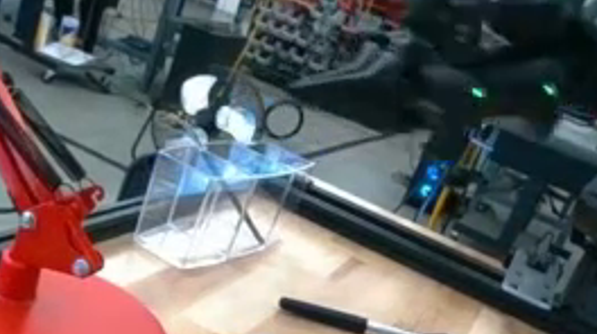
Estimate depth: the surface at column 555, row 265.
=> roughly 68.9 centimetres
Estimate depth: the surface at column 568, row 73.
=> roughly 54.2 centimetres
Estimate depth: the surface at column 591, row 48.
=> roughly 53.9 centimetres
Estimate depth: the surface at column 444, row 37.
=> roughly 53.1 centimetres
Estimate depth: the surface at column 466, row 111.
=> roughly 53.7 centimetres
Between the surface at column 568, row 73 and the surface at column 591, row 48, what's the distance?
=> roughly 2.1 centimetres
